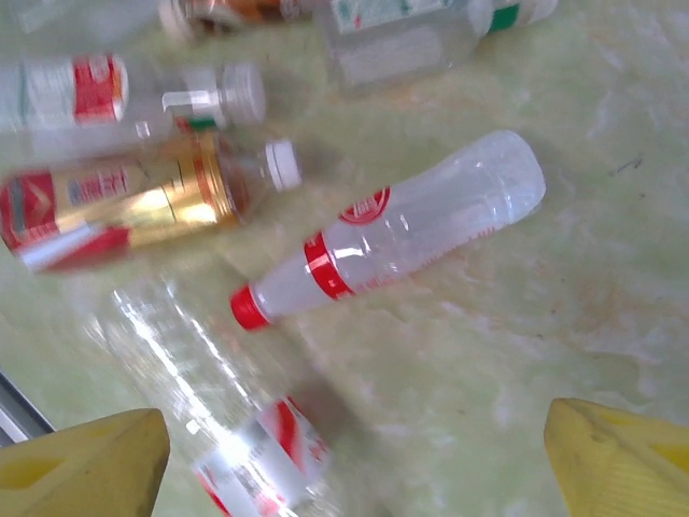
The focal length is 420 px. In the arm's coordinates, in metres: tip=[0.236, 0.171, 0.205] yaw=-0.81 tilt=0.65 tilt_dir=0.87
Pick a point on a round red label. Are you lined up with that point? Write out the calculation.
Round red label: at (364, 210)
Where the gripper would land if it went straight down: (379, 373)
Error right in the image: about -0.005 m
Error up in the image: about 0.097 m
Image right, in the arm's axes = (cos(yaw), sin(yaw)) = (cos(-0.81), sin(-0.81)) = (0.689, -0.724)
Image up, in the arm's axes = (-sin(yaw), cos(yaw)) = (0.724, 0.689)
Move = error right * image right + error up * image up = -0.005 * (0.689, -0.724) + 0.097 * (0.724, 0.689) = (0.067, 0.070) m
Target = tip + move = (0.236, 0.171) + (0.067, 0.070) = (0.303, 0.241) m
Distance to move = sqrt(0.067^2 + 0.070^2) = 0.097 m
Lined up (within 0.02 m)? 0.097 >= 0.02, so no
